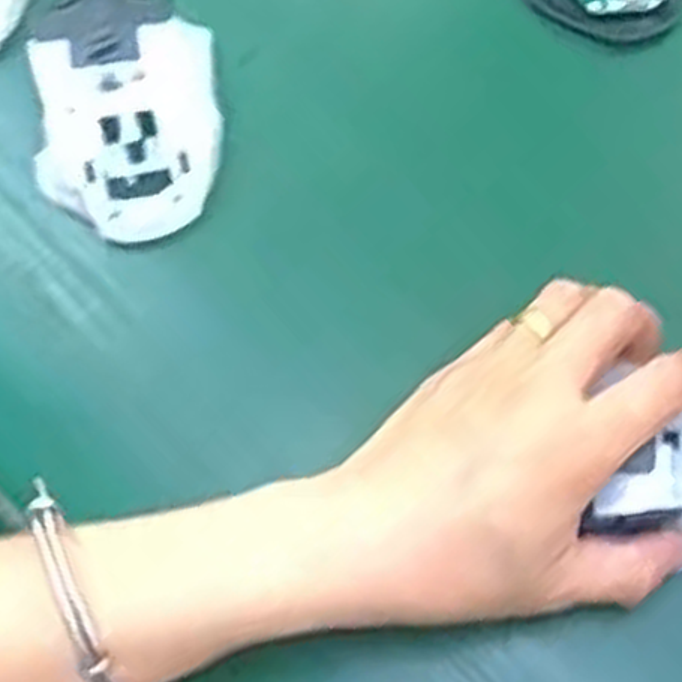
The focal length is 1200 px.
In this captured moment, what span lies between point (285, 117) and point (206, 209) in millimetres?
54

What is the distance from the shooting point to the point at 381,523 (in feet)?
1.175

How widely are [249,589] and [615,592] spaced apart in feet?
0.364

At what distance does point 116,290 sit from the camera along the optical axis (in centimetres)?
45.6

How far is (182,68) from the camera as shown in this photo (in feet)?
1.506

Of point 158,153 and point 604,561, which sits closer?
point 604,561

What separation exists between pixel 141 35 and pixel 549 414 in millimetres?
219

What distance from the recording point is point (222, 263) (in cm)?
46.7

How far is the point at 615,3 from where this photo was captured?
0.489 m

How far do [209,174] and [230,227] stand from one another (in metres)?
0.023

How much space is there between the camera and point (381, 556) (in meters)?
0.353

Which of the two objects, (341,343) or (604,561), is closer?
(604,561)

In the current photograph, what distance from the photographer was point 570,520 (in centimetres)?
35.6

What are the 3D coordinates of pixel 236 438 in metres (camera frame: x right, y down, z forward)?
(-0.037, 0.035, 0.450)

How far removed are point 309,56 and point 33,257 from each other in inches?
5.45

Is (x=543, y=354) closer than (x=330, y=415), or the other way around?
(x=543, y=354)

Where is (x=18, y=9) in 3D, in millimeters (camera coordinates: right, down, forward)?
(-130, -135, 503)

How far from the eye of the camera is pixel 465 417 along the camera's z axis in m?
0.368

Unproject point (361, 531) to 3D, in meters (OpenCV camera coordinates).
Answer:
(0.007, 0.056, 0.359)

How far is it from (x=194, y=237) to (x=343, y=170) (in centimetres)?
6.7

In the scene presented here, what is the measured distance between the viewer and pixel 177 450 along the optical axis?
1.463 feet
